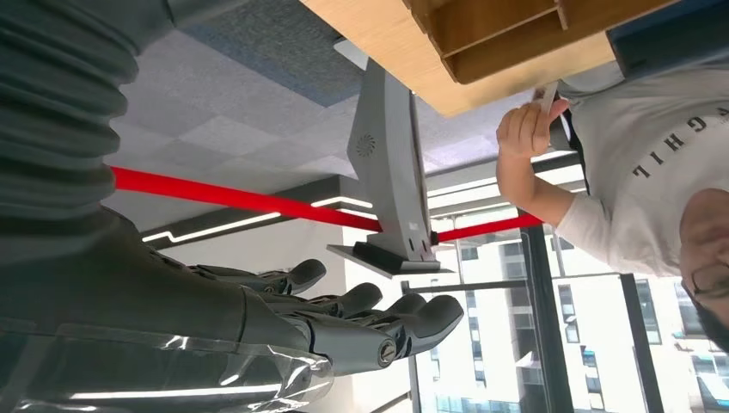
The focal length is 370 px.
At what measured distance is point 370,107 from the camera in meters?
1.516

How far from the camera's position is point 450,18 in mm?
328

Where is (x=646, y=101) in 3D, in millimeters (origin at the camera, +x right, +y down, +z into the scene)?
(576, -223, 745)

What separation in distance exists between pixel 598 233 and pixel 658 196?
12.7cm

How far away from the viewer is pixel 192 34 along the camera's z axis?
5.034ft

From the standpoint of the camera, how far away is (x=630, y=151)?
73.9 centimetres

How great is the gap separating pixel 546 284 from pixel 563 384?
0.796 m

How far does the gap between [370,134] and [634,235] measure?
38.99 inches

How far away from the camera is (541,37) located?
0.988ft

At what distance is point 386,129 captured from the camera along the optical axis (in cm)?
146.1

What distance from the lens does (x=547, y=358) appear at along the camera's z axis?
303.3 centimetres

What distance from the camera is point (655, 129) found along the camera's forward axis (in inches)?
28.01

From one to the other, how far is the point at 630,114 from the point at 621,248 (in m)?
0.281

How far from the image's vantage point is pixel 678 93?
0.709 meters

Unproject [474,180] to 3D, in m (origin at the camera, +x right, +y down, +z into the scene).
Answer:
(1.061, -0.300, 3.551)

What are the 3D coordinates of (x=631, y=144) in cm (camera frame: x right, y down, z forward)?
(54.5, -13.7, 74.5)

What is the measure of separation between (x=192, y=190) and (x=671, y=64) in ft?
2.828
